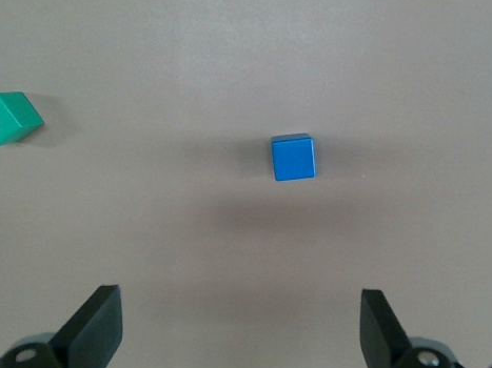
Compute the distance between the fingertips and the blue block at (x=293, y=151). No need to be exact.
Roughly 0.34 metres
